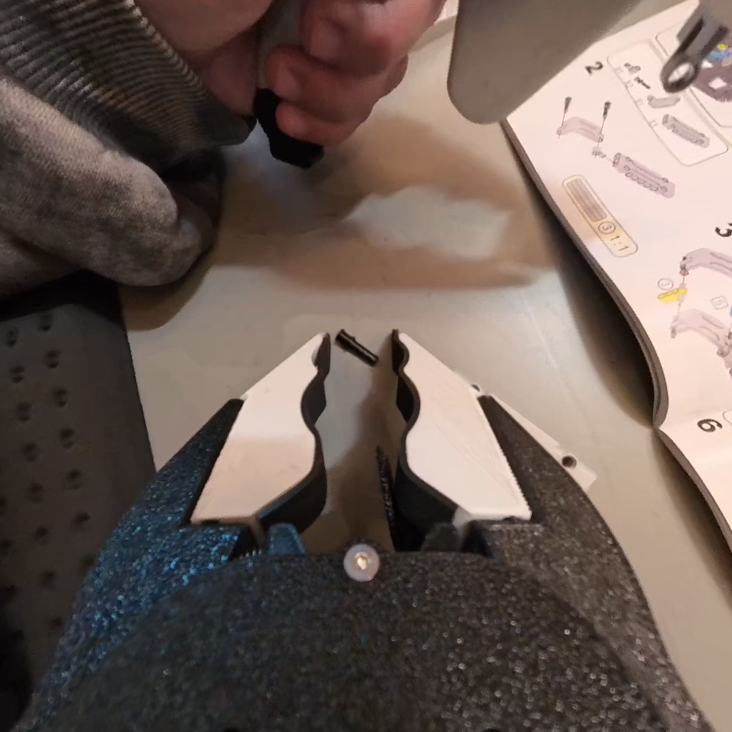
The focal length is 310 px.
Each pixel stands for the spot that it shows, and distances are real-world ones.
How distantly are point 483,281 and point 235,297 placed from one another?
0.134m

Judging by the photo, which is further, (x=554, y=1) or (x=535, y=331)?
(x=535, y=331)

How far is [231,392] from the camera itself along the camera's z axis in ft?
0.551

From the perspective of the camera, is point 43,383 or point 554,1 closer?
point 554,1

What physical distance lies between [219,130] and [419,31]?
0.271ft

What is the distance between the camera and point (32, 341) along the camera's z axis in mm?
165

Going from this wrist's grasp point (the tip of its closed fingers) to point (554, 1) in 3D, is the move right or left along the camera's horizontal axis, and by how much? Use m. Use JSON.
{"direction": "right", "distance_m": 0.044}

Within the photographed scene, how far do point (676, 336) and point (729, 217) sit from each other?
0.056m

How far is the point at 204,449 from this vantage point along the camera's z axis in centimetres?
7.7

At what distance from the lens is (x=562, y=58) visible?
0.078 m

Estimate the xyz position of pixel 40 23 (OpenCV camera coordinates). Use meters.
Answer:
(-0.087, -0.092, 0.082)

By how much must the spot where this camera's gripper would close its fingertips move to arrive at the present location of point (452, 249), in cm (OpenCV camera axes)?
(4.5, -4.4, 0.4)

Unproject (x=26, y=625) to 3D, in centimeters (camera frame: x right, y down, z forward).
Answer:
(-16.3, 12.4, 14.7)

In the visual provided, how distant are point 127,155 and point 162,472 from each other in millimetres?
118

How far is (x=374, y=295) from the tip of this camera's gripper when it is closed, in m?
0.024

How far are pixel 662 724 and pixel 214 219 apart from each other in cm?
22.4

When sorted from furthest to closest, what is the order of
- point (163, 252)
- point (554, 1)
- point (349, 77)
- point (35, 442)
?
point (35, 442) > point (163, 252) > point (349, 77) > point (554, 1)

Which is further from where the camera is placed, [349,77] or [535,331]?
[535,331]

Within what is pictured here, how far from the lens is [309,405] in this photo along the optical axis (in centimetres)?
9.6

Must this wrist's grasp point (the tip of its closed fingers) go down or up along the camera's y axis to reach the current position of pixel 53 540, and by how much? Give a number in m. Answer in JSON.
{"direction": "down", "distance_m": 0.101}

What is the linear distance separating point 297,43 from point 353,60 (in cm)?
2.3

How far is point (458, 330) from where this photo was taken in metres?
0.152

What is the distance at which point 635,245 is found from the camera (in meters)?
0.129

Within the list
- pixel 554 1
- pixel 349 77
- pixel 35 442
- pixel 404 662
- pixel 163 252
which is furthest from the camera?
pixel 35 442

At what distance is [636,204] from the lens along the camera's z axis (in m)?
0.134

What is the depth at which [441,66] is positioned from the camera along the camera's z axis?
0.168m

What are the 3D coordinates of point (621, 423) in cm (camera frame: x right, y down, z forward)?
(11.3, 2.5, 13.6)
